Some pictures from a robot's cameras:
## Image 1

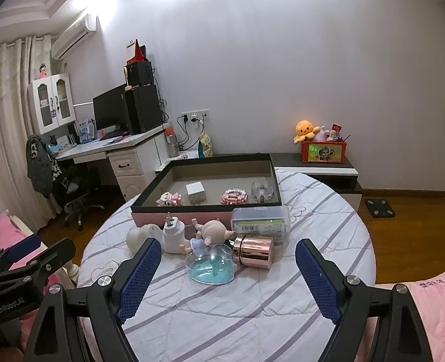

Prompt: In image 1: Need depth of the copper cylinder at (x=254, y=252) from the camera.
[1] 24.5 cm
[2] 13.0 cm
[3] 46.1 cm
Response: [1]

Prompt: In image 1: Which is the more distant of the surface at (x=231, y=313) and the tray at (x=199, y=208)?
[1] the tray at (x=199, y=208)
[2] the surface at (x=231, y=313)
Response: [1]

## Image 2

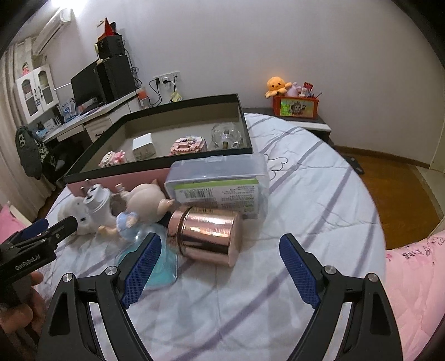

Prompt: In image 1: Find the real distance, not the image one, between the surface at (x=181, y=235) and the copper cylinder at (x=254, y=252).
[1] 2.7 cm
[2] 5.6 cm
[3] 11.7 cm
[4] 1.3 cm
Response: [3]

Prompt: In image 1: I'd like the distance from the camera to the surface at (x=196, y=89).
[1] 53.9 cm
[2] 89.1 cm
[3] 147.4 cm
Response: [3]

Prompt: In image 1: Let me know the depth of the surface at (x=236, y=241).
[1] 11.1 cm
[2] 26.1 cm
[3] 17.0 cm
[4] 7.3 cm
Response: [2]

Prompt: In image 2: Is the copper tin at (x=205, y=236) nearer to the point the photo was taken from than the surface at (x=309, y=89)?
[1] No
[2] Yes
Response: [2]

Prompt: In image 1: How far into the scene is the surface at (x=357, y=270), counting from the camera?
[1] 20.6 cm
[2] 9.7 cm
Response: [1]

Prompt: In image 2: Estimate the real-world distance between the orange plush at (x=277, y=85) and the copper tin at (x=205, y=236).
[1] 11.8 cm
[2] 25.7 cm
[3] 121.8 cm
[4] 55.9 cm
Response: [3]

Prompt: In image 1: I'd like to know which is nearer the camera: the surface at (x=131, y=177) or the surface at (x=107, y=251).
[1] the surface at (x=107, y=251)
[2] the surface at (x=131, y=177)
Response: [1]

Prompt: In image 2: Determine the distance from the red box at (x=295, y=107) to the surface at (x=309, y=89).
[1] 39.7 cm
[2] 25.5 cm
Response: [2]

